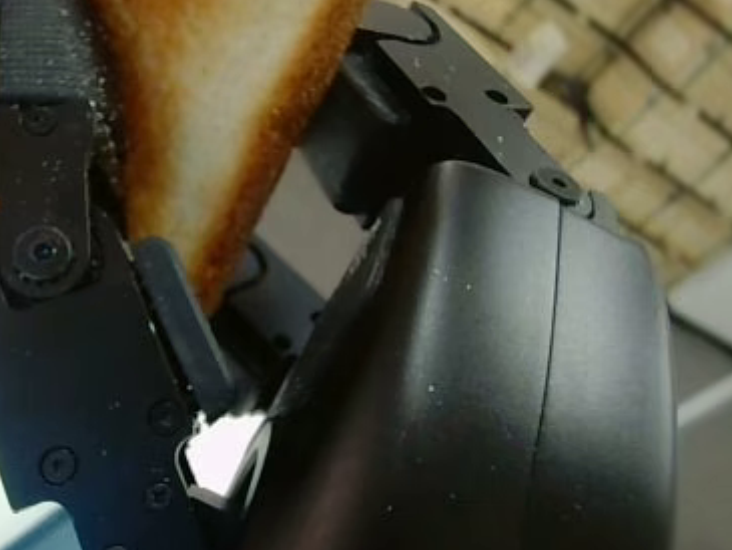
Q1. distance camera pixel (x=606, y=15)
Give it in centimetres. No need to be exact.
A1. approximately 349 cm

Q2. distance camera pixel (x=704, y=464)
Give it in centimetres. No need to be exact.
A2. approximately 293 cm

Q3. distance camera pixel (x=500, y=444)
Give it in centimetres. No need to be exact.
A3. approximately 6 cm

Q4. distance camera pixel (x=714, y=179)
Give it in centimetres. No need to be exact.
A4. approximately 372 cm

